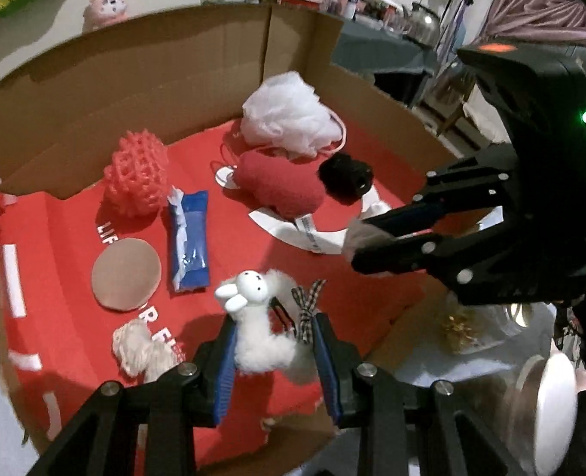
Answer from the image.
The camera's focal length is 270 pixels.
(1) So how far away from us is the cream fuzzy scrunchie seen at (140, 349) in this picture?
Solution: 9.7 centimeters
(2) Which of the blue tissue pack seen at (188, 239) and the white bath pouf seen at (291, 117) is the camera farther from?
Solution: The white bath pouf
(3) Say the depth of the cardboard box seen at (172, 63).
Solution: 15.8 centimeters
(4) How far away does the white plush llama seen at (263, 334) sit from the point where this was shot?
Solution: 11.2 centimeters
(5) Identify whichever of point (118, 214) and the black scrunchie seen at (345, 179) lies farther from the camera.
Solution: The black scrunchie seen at (345, 179)
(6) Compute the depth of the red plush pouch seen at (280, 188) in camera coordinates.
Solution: 18.1 centimeters
